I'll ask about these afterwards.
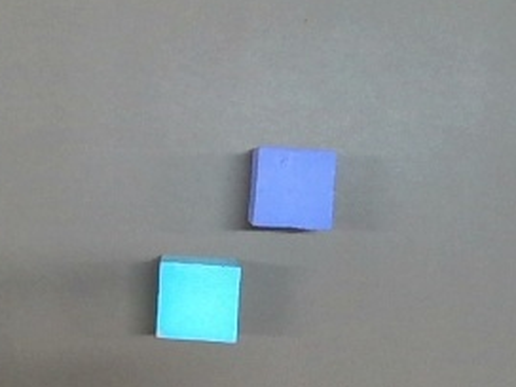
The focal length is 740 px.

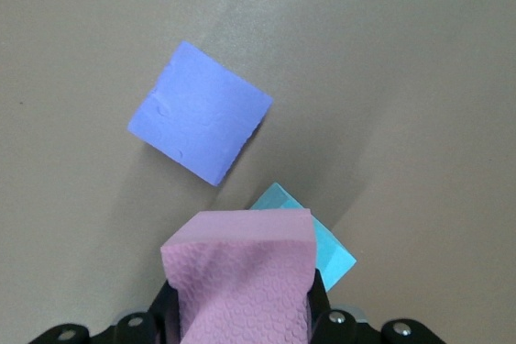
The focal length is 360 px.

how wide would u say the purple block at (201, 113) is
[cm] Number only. 5.8
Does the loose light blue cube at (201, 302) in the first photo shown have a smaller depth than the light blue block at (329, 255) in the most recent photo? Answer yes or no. No
